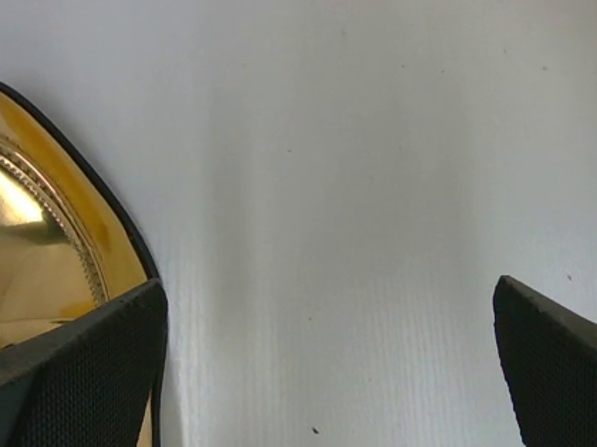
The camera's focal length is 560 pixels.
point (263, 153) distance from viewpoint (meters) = 0.332
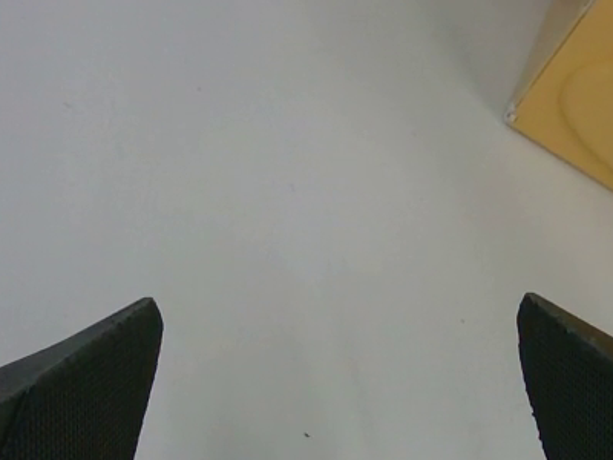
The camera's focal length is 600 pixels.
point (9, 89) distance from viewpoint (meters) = 0.596
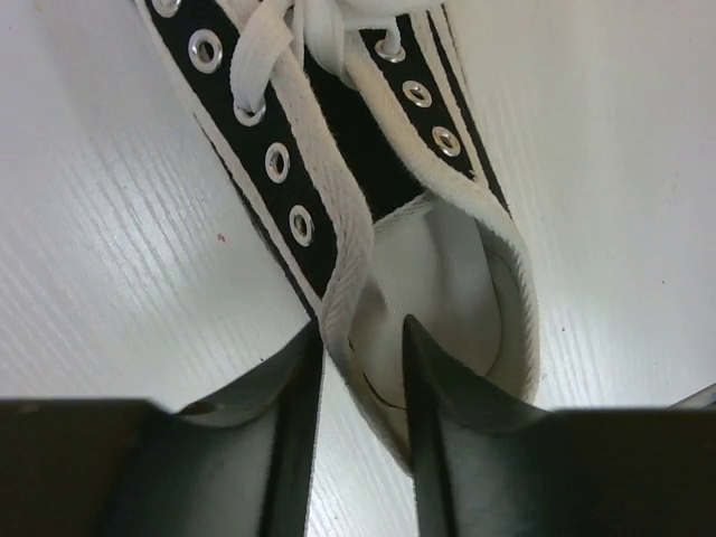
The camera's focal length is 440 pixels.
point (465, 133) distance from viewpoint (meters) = 0.114
